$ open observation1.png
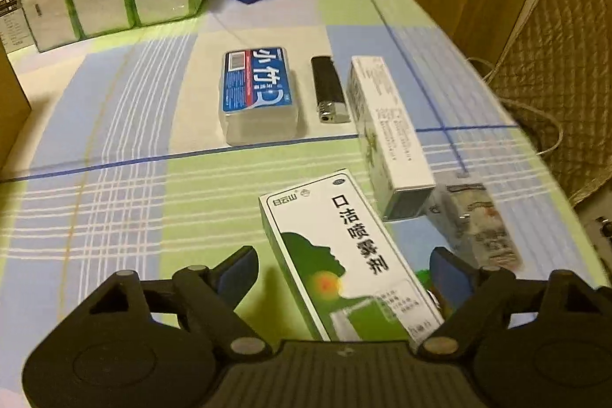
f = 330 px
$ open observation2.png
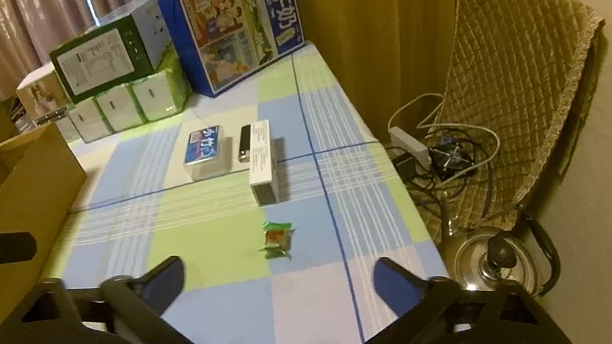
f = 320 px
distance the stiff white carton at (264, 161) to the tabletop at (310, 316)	19 cm
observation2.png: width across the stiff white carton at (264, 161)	3 cm
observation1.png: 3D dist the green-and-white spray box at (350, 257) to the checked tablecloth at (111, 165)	19 cm
